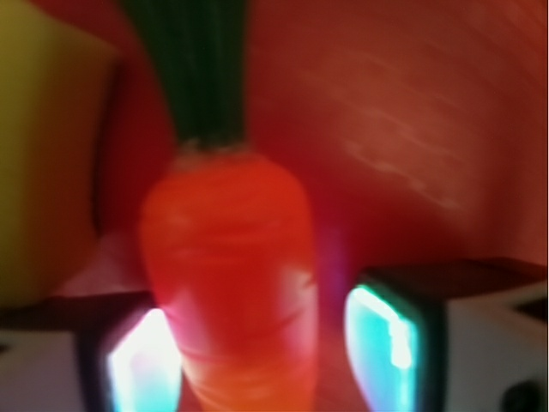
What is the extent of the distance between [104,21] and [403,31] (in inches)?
2.63

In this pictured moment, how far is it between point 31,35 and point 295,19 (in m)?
0.05

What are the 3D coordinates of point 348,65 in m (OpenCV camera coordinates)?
(0.019, -0.032, 0.061)

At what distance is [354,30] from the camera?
5.9 cm

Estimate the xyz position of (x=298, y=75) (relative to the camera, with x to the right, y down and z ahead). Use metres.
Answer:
(0.008, -0.030, 0.063)

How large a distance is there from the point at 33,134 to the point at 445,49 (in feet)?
0.28

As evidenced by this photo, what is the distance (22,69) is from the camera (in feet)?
0.14

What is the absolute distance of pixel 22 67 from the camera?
43mm

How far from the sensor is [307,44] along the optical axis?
0.200 feet

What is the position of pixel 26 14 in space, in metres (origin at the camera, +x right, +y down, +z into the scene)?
(-0.039, -0.033, 0.041)

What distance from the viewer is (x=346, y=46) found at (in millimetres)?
60

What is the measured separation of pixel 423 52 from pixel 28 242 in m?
0.09

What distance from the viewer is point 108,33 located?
0.06 meters

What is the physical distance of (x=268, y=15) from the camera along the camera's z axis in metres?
0.06

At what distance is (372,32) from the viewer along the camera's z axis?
5.9cm

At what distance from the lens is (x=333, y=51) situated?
0.06 meters

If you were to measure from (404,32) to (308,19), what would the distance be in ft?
0.07
